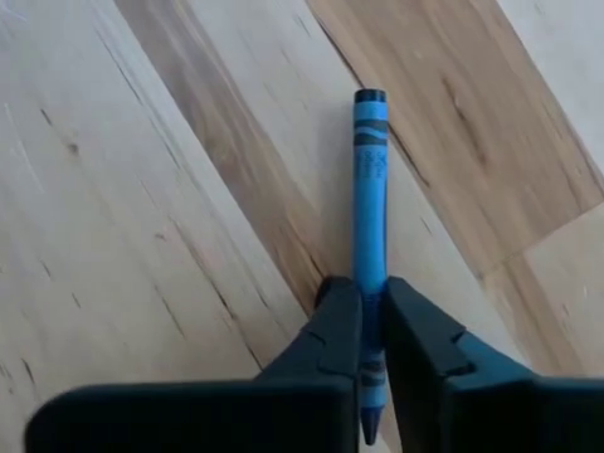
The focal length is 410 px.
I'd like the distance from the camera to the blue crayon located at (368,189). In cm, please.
Around 8.8 cm.
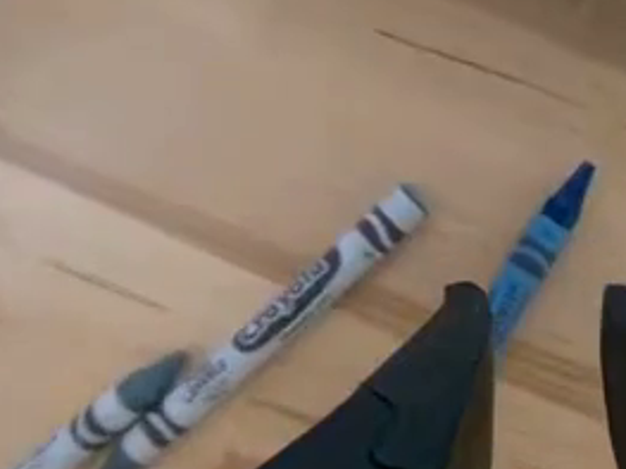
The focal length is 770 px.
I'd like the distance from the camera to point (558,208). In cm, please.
Around 15.5 cm.
